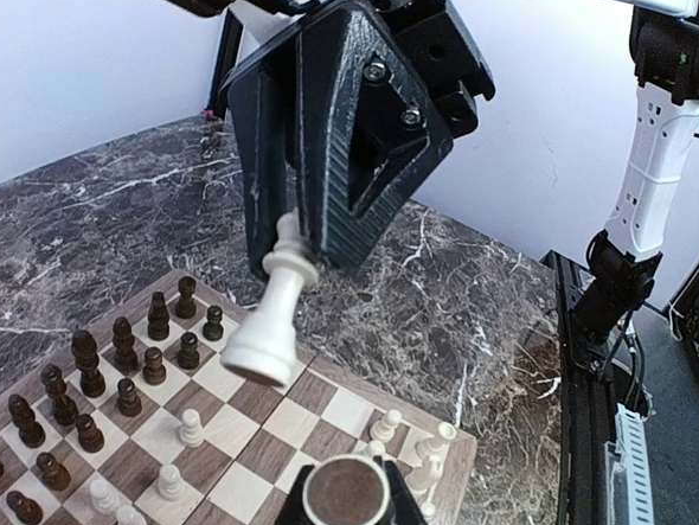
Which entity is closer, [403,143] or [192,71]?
[403,143]

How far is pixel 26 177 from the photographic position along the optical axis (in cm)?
40.8

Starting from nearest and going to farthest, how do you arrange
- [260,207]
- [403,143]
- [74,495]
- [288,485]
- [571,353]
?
[260,207], [403,143], [74,495], [288,485], [571,353]

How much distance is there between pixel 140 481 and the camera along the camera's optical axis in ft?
0.608

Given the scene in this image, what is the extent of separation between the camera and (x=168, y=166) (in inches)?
20.68

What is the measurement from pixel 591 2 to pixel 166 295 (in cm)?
70.6

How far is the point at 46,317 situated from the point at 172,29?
54.5 cm

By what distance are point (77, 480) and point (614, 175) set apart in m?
0.777

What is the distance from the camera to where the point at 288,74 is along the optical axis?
13.2 centimetres

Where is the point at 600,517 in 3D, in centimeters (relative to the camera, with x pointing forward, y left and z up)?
(26.3, -22.3, -22.4)

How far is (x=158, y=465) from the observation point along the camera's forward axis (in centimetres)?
19.8

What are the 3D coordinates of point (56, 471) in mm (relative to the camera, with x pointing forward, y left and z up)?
(154, 152, -109)

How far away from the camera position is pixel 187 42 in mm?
630

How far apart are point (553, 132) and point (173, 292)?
1.993 feet

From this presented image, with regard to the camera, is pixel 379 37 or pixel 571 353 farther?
pixel 571 353

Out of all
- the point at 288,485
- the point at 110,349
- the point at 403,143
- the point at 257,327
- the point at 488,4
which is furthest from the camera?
the point at 488,4

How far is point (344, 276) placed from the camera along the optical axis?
1.446ft

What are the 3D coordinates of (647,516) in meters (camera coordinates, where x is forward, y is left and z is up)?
(0.265, -0.290, -0.243)

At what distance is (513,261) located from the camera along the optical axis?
596 mm

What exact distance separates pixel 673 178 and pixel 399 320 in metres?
0.326

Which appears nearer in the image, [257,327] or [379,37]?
[257,327]

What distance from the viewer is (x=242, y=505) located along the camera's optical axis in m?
0.196

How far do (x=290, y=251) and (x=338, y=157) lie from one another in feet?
0.090
